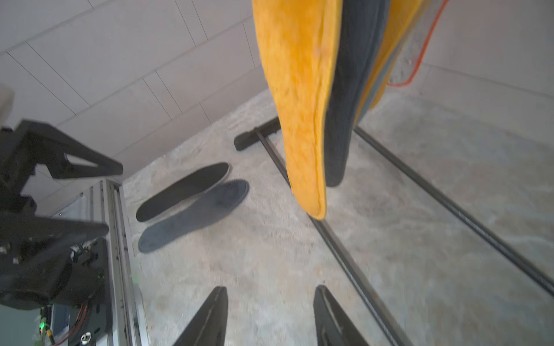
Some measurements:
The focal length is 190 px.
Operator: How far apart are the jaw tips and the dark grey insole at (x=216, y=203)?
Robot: It's 13.8 in.
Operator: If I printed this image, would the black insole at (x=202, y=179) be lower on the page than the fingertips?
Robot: Nope.
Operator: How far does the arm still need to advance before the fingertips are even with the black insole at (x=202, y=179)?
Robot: Estimated 14.6 in.
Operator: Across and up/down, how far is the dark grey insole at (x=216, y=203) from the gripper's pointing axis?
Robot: Shift 4.6 in to the left and 5.5 in down.
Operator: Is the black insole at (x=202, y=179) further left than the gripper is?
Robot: yep
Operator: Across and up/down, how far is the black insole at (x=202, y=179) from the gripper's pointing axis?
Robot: The in-plane displacement from the gripper axis to the black insole at (x=202, y=179) amounts to 6.5 in to the left and 4.7 in down.
